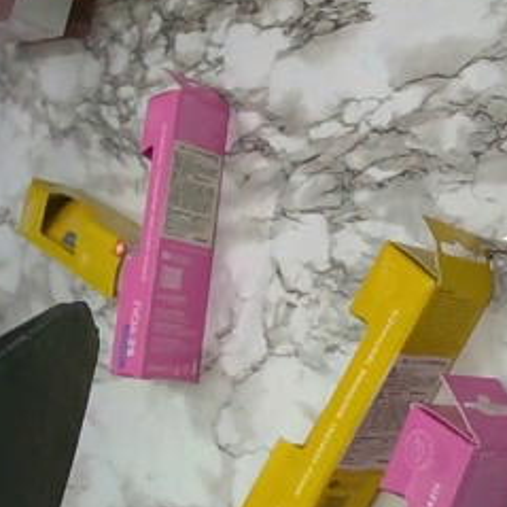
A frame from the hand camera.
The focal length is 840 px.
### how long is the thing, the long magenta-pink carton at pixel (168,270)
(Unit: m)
around 0.163m

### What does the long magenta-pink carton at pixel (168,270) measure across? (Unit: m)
0.040m, roughly.

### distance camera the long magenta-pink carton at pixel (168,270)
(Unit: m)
Maybe 0.444m.

